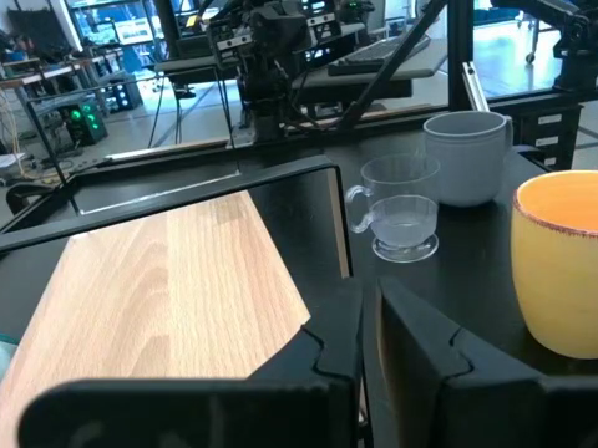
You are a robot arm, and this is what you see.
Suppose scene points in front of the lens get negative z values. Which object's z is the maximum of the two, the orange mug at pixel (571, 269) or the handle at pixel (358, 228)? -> the orange mug
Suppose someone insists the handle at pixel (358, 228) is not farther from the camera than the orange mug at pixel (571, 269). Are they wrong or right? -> wrong
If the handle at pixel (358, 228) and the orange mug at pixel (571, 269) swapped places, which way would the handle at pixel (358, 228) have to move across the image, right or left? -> right
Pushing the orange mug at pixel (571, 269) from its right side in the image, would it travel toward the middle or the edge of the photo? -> the middle
